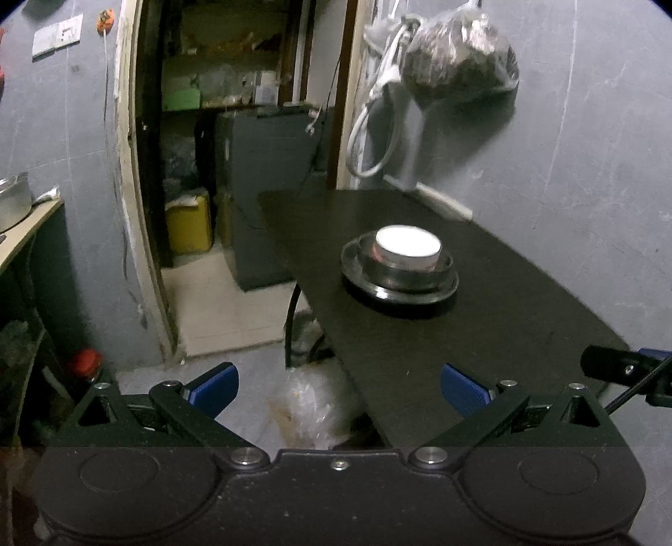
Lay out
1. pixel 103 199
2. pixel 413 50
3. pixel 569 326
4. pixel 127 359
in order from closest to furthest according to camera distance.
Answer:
pixel 569 326 < pixel 413 50 < pixel 103 199 < pixel 127 359

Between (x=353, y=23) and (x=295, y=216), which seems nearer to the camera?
(x=295, y=216)

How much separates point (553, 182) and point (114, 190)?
1132 mm

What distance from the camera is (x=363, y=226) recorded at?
0.604m

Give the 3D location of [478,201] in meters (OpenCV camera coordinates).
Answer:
(0.338, -0.216, 0.705)

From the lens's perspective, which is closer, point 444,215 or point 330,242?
point 330,242

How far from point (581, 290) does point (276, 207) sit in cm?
64.8

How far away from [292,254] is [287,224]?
11.7 centimetres

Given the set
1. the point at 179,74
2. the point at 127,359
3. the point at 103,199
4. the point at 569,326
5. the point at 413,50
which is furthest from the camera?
the point at 179,74

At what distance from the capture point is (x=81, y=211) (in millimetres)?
698

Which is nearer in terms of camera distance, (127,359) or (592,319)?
(592,319)

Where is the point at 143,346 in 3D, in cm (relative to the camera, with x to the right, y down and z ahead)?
(-79.3, 22.9, 106.8)

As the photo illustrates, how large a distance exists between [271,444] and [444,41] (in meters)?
1.234

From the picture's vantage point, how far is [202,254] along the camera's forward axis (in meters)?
1.850

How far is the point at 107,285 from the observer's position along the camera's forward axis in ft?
2.852

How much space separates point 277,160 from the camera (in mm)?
1253

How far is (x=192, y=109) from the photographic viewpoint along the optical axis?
1.598 m

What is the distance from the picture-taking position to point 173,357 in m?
1.175

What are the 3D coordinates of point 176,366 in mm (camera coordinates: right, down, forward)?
(-686, 323, 1155)

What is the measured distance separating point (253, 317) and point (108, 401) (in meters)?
1.438

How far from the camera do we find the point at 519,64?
0.478m

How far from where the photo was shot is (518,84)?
1.643 ft

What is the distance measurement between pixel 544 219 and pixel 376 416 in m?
0.541
